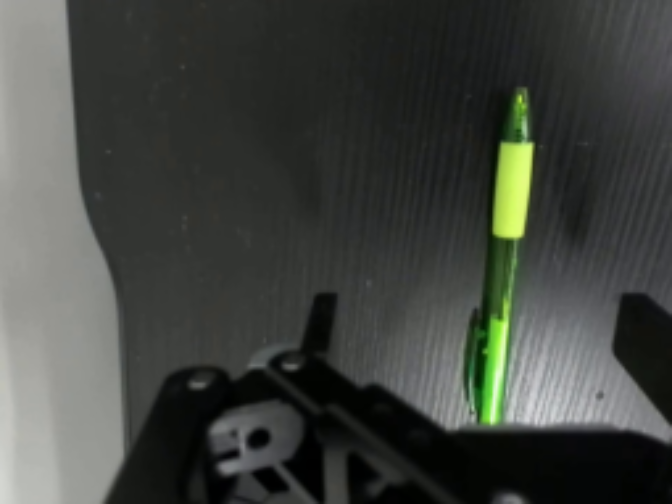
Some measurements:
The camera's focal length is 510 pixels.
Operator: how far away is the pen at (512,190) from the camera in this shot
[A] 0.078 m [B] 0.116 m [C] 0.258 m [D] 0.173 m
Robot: D
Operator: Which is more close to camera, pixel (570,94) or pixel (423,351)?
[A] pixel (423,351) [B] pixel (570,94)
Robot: B
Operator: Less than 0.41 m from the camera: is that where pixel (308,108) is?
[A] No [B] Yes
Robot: B
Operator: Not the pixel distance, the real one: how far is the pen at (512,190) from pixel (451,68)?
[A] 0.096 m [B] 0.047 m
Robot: B
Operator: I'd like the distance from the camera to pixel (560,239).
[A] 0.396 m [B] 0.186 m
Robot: B
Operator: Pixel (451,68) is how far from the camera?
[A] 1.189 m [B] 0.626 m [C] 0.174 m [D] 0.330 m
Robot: C
